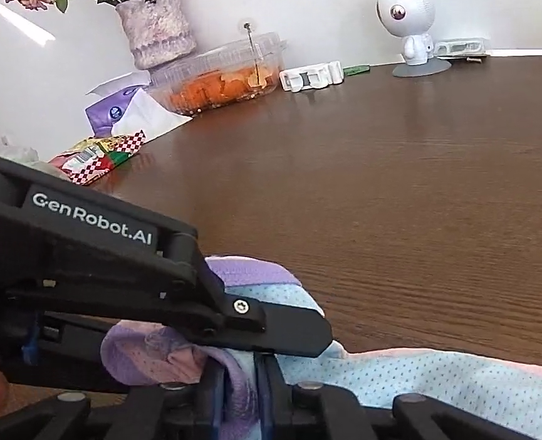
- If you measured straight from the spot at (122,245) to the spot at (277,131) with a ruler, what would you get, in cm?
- 43.3 cm.
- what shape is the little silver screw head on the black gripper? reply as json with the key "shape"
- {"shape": "round"}
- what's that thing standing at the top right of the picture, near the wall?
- a white figure with a round head
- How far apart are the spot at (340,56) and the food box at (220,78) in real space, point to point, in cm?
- 20.4 cm.
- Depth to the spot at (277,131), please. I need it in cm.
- 53.3 cm.
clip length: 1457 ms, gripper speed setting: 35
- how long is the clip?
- 1457 ms
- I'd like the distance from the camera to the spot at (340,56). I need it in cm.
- 75.5 cm.
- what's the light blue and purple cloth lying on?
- a dark brown wooden table
